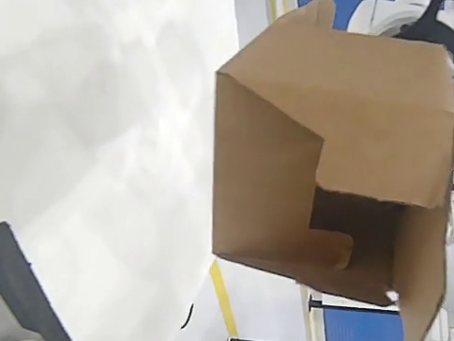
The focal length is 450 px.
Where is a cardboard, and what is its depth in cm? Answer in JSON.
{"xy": [334, 131], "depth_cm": 14.4}
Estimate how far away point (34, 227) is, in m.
0.294
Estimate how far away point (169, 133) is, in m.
0.470
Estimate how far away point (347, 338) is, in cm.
390.8
